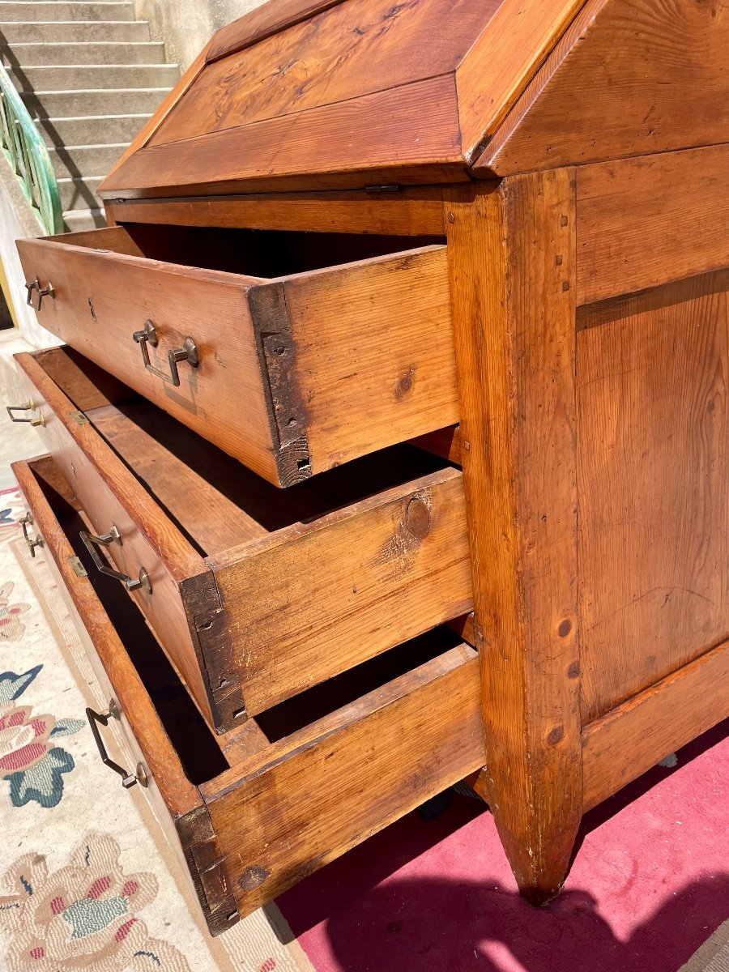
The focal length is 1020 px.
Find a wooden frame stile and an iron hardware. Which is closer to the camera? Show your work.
Wooden frame stile: pixel (521, 501), depth ≈ 92.8 cm
Iron hardware: pixel (102, 748), depth ≈ 113.6 cm
Depths: 92.8 < 113.6
Closer to the camera: wooden frame stile
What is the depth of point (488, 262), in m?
0.856
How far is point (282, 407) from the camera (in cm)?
83.0
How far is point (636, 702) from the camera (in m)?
1.114
